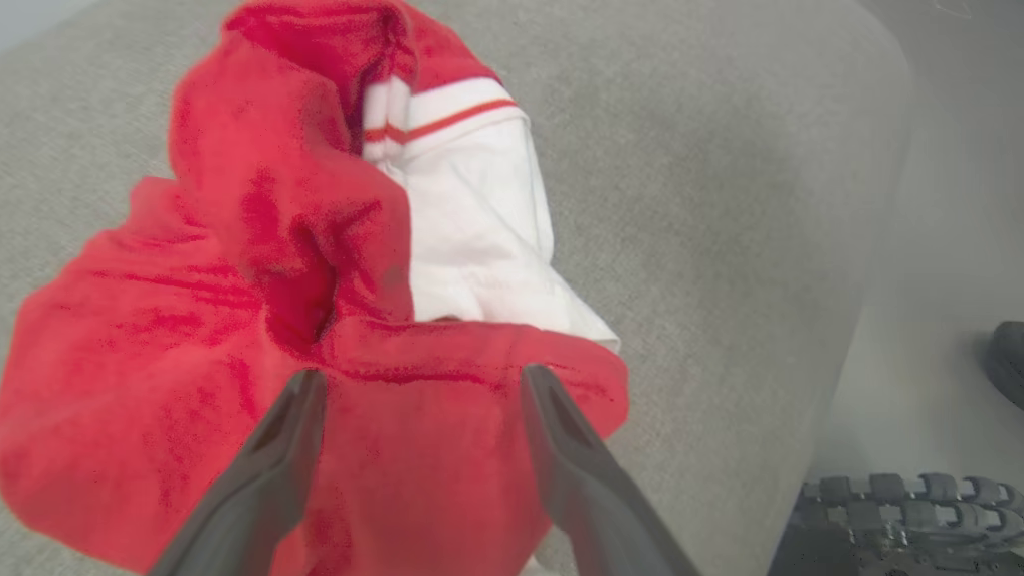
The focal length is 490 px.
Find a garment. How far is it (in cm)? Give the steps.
Location: (207, 332)
Edges: (105, 231), (628, 409)
Apparent size = √((628 - 105)² + (409 - 231)²) = 552 px
Real size ≈ 16.7 cm
Distance = focal length × real size / apparent size = 490 × 16.7 / 552 = 14.8 cm
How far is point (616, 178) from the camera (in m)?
0.242
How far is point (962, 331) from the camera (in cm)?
72.6
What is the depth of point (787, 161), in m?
0.263
